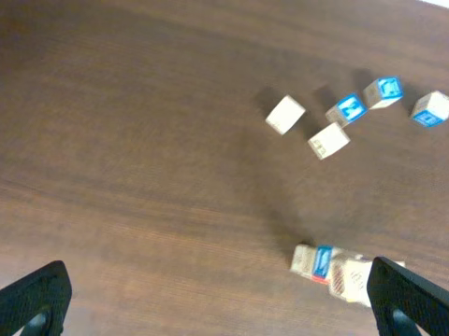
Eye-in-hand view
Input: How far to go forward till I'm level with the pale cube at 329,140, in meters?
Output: 0.280 meters.
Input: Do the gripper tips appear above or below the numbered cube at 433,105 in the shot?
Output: Below.
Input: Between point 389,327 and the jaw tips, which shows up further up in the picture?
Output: The jaw tips.
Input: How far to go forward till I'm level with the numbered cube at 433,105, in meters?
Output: 0.328 meters.
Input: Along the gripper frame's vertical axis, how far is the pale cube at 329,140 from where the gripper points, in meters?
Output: 0.060 meters down.
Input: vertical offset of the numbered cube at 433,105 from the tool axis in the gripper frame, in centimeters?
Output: 2.9 centimeters down.
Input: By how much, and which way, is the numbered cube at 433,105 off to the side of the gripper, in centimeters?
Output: 28.4 centimeters to the right.
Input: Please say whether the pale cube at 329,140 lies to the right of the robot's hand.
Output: Yes.
